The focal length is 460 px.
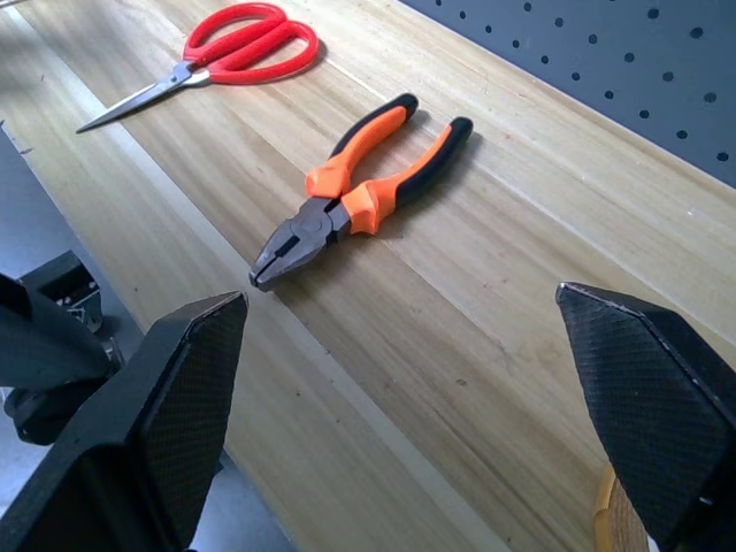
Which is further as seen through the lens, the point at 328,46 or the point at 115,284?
the point at 328,46

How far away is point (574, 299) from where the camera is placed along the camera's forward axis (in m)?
0.096

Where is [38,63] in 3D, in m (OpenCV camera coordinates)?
(-0.216, -0.139, 0.300)

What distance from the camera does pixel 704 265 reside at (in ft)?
0.740

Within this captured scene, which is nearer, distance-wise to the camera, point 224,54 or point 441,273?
point 441,273

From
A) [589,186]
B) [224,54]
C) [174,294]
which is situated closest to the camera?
[174,294]

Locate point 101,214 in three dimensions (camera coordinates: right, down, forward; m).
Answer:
(-0.133, -0.029, 0.231)

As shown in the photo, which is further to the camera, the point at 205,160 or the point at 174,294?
the point at 205,160

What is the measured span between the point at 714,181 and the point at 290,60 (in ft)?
0.888

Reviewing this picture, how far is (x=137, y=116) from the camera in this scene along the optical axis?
0.902ft

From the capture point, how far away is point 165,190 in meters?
0.242

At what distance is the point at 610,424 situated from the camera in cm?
8.2

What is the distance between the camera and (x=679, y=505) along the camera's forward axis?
0.216 ft

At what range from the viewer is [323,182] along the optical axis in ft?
0.763

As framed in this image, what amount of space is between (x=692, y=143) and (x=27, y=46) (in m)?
0.434

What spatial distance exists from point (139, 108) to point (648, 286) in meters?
0.303

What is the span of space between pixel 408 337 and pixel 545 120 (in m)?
0.182

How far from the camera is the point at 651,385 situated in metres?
0.071

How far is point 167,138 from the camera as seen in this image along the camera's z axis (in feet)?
0.871

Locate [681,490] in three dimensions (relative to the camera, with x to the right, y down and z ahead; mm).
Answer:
(47, 32, 65)

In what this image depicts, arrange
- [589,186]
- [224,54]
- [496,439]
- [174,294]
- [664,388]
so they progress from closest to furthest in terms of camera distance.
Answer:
[664,388], [496,439], [174,294], [589,186], [224,54]

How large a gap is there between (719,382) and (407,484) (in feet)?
0.404

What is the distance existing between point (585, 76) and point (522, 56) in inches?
1.85
